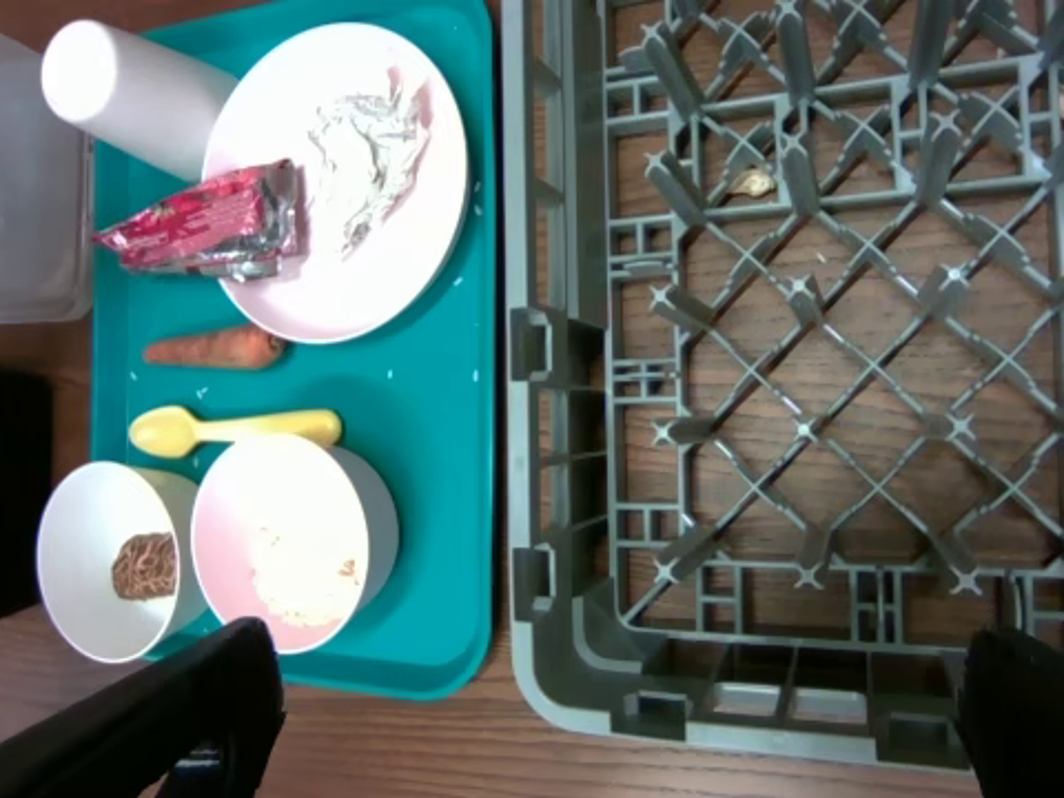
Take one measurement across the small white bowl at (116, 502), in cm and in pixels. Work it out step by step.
Real span ≈ 11.9 cm
Opposite edges: (111, 463), (126, 660)
Span in pixels = √((126 − 111)² + (660 − 463)²) = 198 px
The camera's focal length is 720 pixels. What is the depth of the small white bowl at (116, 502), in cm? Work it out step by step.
Depth = focal length × real span ÷ span in pixels = 720 × 11.9 ÷ 198 = 43.3 cm
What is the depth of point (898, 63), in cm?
32.5
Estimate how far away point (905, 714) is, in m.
0.264
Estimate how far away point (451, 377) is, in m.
0.406
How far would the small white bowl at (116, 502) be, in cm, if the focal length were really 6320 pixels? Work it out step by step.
Depth = focal length × real span ÷ span in pixels = 6320 × 11.9 ÷ 198 = 379.8 cm
